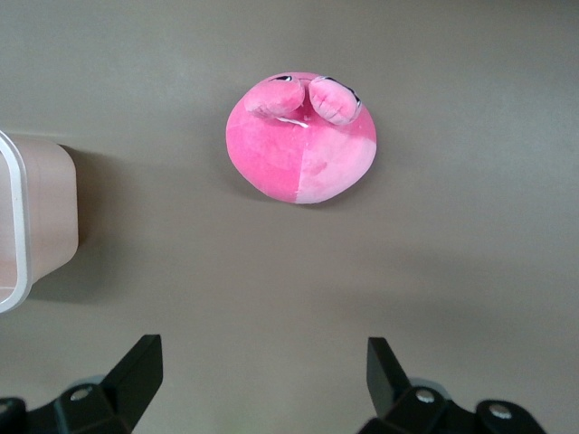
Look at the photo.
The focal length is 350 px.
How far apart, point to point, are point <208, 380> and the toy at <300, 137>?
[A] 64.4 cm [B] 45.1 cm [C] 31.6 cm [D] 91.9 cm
[B]
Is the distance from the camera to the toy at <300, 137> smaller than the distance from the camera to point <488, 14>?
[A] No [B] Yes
[B]
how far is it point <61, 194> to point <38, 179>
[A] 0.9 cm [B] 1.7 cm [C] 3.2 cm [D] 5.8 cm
[D]
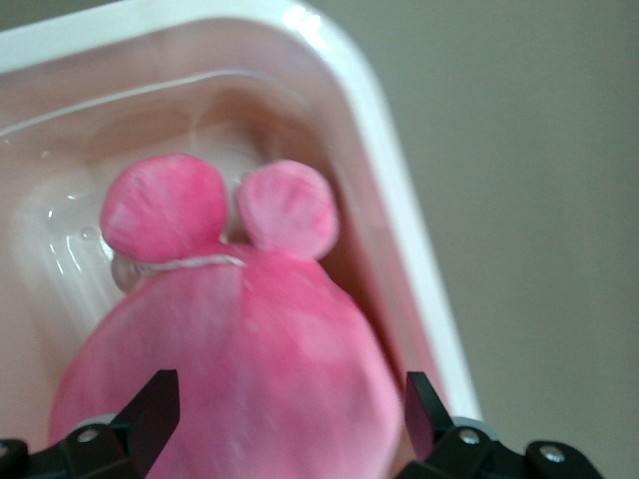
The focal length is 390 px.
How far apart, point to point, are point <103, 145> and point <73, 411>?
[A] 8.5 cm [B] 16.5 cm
[B]
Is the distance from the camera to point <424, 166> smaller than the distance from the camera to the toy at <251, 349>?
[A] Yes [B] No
[B]
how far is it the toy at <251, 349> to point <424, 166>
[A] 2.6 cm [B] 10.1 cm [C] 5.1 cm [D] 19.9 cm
[D]
